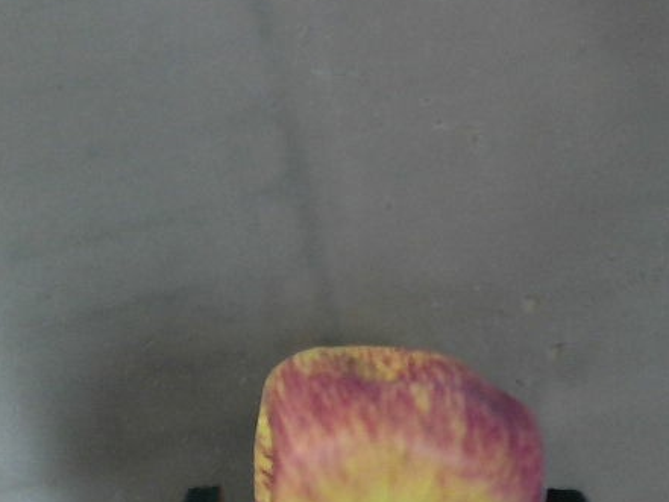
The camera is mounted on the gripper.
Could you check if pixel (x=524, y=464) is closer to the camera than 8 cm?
no
